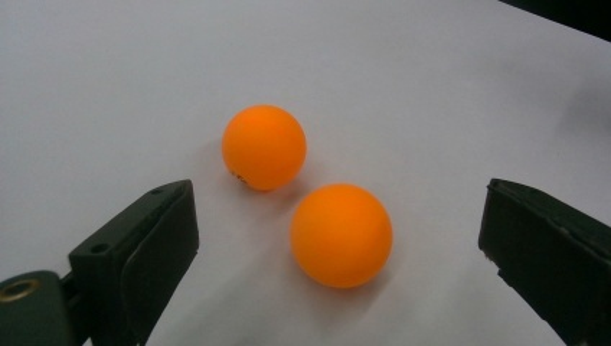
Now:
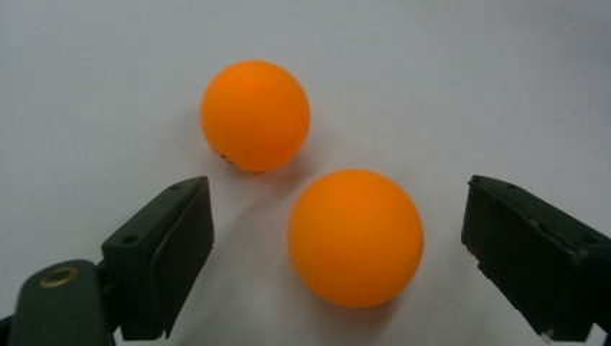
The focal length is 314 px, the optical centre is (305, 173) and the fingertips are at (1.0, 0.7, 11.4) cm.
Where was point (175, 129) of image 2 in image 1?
[197, 156]
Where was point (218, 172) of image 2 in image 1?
[233, 189]
